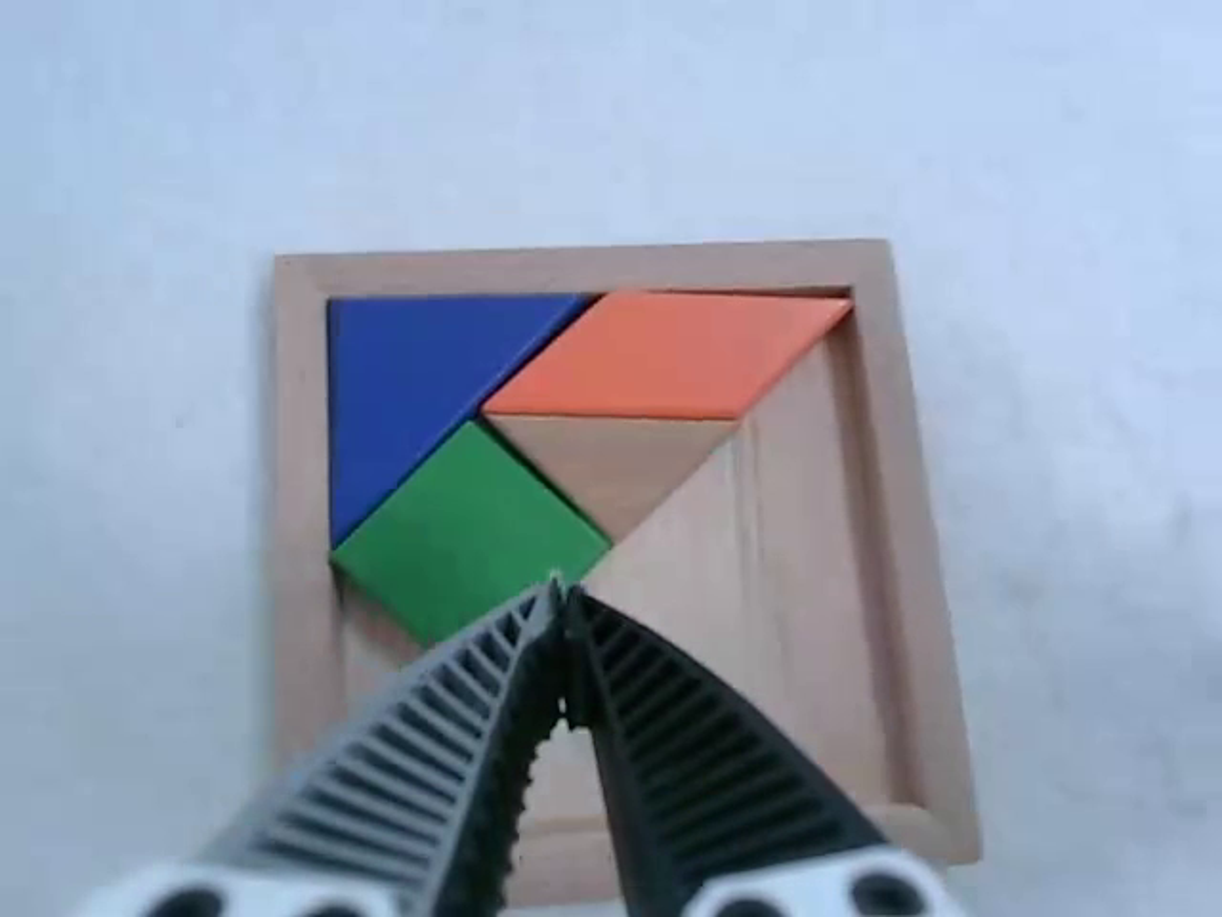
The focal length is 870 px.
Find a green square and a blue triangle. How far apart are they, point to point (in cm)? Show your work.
Green square: pixel (468, 535), depth ~ 14.8 cm
Blue triangle: pixel (411, 373), depth ~ 15.2 cm
Gap in the image plane ~ 3.0 cm
Depth gap = 15.2 - 14.8 = 0.4 cm
Total distance = sqrt(gap in the image plane**2 + depth gap**2) = sqrt(3.0**2 + 0.4**2) = 3.0 cm
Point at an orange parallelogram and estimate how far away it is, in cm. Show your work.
Position in the image: (669, 354)
Edge pixels: (667, 293), (667, 419)
Size in the image = 419 - 293 = 126 px
True size ~ 2.3 cm
Distance = focal length * true size / size in the image = 870 * 2.3 / 126 = 15.9 cm
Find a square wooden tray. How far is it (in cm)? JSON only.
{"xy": [917, 574], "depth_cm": 15.2}
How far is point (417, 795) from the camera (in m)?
0.090
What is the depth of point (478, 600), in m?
0.147
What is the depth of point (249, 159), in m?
0.158
